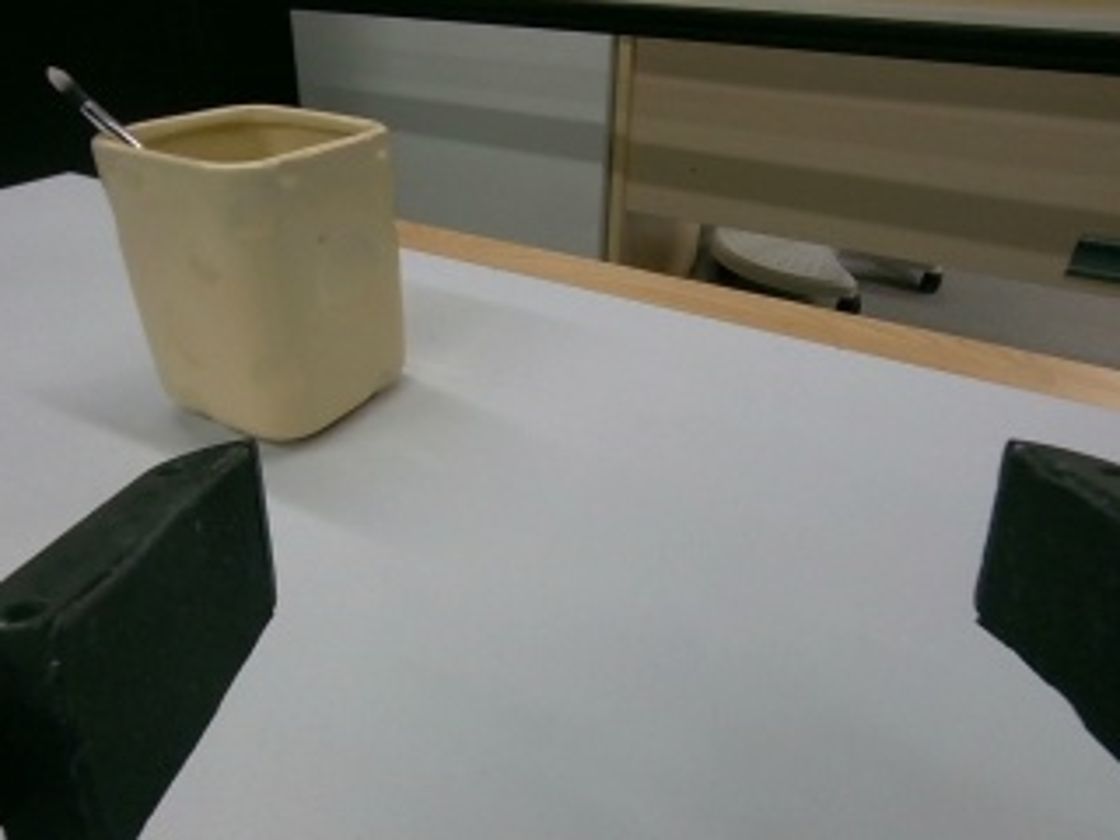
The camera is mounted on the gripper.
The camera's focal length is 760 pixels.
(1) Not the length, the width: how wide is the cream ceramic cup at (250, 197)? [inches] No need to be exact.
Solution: around 4 inches
